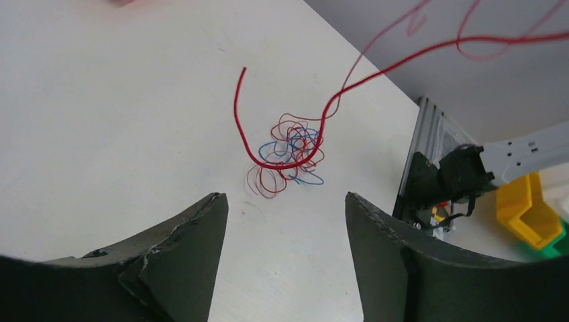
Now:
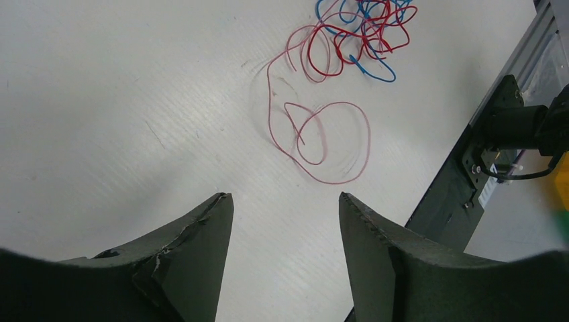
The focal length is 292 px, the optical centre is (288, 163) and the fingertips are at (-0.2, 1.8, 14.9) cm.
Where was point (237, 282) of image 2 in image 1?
out of view
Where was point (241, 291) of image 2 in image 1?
out of view
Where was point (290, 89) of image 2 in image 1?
[253, 207]
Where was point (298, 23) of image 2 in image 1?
[250, 165]
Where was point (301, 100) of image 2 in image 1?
[263, 212]
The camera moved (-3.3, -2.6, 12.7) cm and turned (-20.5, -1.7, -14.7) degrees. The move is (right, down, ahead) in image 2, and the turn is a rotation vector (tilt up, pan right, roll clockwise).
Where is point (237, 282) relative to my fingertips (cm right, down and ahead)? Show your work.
In image 1: out of view, so can't triangulate
Depth: about 25.7 cm
Right of the camera = (x - centre x) * depth / focal length = (237 - 288) * 25.7 / 292 = -4.5 cm
Down from the camera = (y - centre y) * depth / focal length = (282 - 163) * 25.7 / 292 = 10.5 cm
Offset = (right, down, depth) - fingertips = (-4.5, 10.5, 25.7) - (-0.2, 1.8, 14.9) = (-4.3, 8.7, 10.8) cm
Between the fingers? no
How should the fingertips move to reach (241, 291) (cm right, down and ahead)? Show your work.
In image 1: out of view, so can't triangulate
Depth: about 25.9 cm
Right of the camera = (x - centre x) * depth / focal length = (241 - 288) * 25.9 / 292 = -4.2 cm
Down from the camera = (y - centre y) * depth / focal length = (291 - 163) * 25.9 / 292 = 11.4 cm
Offset = (right, down, depth) - fingertips = (-4.2, 11.4, 25.9) - (-0.2, 1.8, 14.9) = (-4.0, 9.6, 11.0) cm
Between the fingers? no
